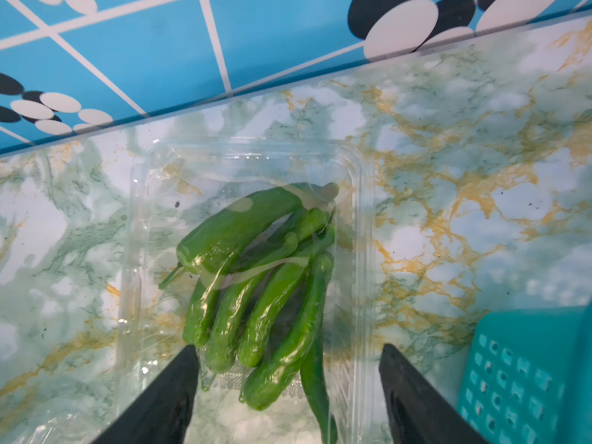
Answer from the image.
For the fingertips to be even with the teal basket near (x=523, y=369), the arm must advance 8 mm.
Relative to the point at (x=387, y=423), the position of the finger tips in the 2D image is higher.
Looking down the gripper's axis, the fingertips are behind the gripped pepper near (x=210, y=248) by 59 mm.
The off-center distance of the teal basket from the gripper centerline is 107 mm to the right.
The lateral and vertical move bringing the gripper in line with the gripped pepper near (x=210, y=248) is 42 mm to the left and 8 mm up.
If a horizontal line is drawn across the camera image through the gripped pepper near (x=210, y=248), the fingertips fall below it.
